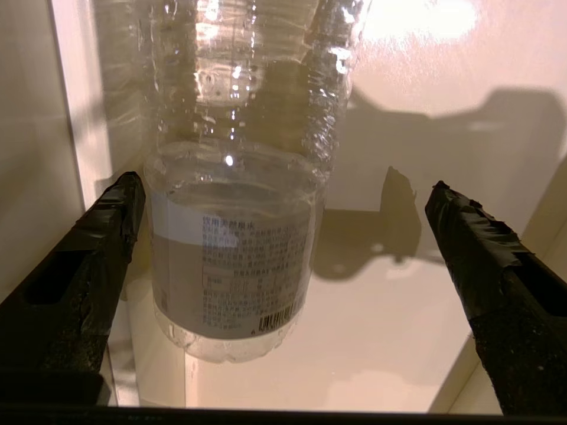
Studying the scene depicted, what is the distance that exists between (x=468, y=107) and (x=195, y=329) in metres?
0.14

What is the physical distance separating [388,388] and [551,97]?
19.5cm

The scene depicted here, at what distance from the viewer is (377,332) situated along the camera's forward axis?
0.760ft

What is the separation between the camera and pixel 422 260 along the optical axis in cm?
20.2

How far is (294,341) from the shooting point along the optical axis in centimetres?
23.6

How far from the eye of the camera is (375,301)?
0.22 meters

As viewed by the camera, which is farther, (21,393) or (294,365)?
(294,365)

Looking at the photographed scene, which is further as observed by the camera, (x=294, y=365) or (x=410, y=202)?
(x=294, y=365)

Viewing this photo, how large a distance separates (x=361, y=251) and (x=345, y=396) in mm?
129

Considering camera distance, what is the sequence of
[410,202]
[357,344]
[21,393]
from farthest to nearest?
[357,344]
[410,202]
[21,393]

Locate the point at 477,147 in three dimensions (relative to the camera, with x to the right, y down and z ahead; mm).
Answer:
(83, -28, 171)

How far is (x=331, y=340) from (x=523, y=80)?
0.17 metres

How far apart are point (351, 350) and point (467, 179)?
125 millimetres

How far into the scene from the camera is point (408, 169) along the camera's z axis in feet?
0.57

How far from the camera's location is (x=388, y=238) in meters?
0.19

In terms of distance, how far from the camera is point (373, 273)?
207 millimetres

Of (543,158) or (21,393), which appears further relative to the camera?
(543,158)

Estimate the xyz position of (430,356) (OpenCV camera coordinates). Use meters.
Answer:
(0.091, 0.090, 0.243)

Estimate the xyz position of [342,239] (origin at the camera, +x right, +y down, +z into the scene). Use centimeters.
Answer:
(2.9, 1.3, 19.3)

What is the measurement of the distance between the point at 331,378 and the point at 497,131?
18.0 centimetres

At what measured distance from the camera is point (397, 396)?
26.4cm

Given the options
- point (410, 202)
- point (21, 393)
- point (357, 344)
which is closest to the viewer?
point (21, 393)

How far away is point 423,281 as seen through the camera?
210 millimetres
